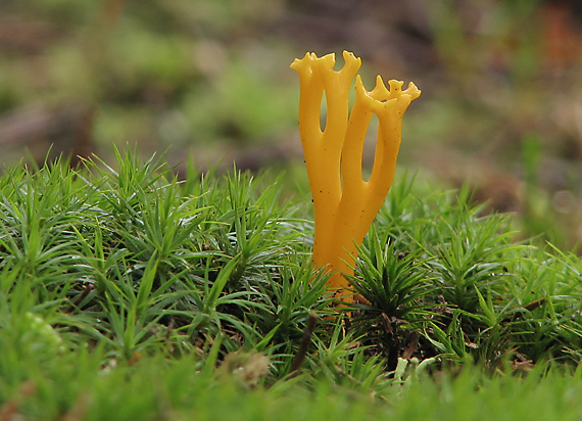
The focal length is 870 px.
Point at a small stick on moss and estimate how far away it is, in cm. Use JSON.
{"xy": [304, 343], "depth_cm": 16.1}
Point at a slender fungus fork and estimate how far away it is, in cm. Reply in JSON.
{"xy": [344, 155], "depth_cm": 18.8}
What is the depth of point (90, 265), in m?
0.171
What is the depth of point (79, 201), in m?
0.185
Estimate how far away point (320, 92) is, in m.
0.190
